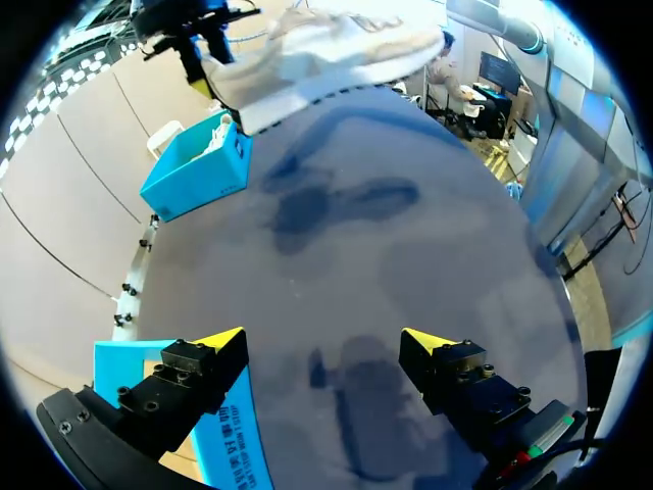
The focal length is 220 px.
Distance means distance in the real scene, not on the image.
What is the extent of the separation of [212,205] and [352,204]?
14.55 inches

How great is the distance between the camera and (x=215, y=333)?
33.1 centimetres

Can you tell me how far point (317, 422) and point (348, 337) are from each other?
139mm

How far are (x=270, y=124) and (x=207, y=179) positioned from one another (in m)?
0.36

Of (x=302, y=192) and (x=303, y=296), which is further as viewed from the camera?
(x=302, y=192)

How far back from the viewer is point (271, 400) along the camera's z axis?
260 mm

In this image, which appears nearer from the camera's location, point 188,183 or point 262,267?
point 262,267

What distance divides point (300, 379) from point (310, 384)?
0.02m

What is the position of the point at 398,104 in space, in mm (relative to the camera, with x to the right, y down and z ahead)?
(293, -577, 677)

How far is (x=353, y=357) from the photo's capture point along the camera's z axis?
28.0 cm

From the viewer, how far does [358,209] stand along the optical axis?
41.9 cm

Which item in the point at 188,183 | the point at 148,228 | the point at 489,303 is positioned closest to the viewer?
the point at 489,303

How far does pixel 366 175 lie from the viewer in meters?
0.47

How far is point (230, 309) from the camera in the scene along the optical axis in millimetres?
352

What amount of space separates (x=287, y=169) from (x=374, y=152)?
23.3 cm

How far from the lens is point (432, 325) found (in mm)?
281

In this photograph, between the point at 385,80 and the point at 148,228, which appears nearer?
the point at 385,80

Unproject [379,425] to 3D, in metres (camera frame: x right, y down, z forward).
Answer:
(0.076, 0.242, 0.219)

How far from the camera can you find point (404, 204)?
1.332 ft

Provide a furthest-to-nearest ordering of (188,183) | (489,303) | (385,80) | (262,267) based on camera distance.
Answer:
(188,183) → (262,267) → (489,303) → (385,80)

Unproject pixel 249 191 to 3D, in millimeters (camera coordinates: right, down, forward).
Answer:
(-191, -150, 514)

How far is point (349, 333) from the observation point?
0.986ft

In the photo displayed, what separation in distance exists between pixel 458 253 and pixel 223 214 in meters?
0.52
